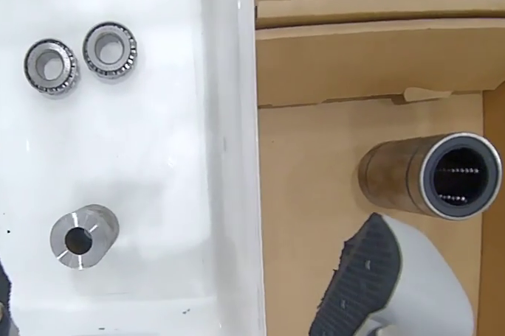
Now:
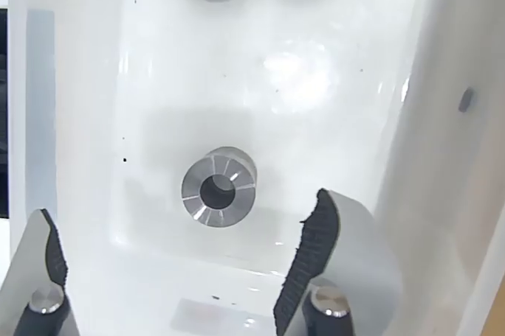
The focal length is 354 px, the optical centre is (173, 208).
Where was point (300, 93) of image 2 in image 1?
[133, 156]
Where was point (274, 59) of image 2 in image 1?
[108, 135]
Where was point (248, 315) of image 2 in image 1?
[131, 335]
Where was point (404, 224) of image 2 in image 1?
[225, 237]
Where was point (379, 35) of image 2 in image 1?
[178, 107]
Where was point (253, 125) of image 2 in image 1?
[104, 186]
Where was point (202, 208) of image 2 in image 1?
[72, 256]
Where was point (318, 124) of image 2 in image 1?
[152, 177]
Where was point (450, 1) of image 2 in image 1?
[216, 78]
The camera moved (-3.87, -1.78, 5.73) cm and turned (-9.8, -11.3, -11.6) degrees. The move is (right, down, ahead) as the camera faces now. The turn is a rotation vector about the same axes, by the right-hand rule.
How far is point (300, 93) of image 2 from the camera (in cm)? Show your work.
Match in image 1: (133, 156)
Lens distortion: small
Corrected for the turn = (133, 156) rotated by (9.8, 11.3, 11.6) degrees = (221, 92)
Shift in x = 221 - 300 = -79 px
Pixels from centre = 221 - 173 = 48 px
Depth = (focal length * move right - pixels from centre * move ahead) / shift = (354 * (-3.87) - 48 * 5.73) / (-79) = (-1369.98 - 275.04) / (-79) = -1645.02 / (-79) = 20.8 cm
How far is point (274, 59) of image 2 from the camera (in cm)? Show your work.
Match in image 1: (108, 135)
Lens distortion: small
Corrected for the turn = (108, 135) rotated by (9.8, 11.3, 11.6) degrees = (200, 65)
Shift in x = 200 - 274 = -74 px
Pixels from centre = 200 - 173 = 27 px
Depth = (focal length * move right - pixels from centre * move ahead) / shift = (354 * (-3.87) - 27 * 5.73) / (-74) = (-1369.98 - 154.71) / (-74) = -1524.69 / (-74) = 20.6 cm
